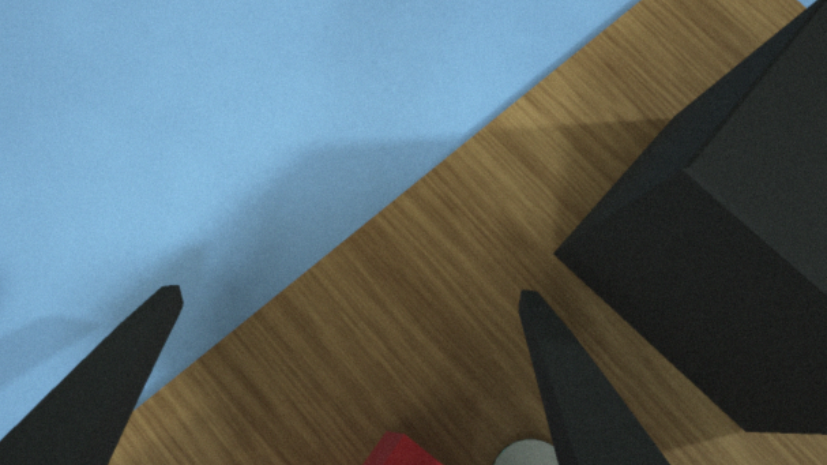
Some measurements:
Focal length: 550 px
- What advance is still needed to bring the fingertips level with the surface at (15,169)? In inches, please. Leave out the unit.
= 1.2
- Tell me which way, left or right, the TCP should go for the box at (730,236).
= right
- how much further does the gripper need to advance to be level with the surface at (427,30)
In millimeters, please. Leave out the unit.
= 87
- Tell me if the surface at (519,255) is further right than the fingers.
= yes
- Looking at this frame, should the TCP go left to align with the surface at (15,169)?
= yes
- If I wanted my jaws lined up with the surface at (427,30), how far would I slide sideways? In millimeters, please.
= right 20
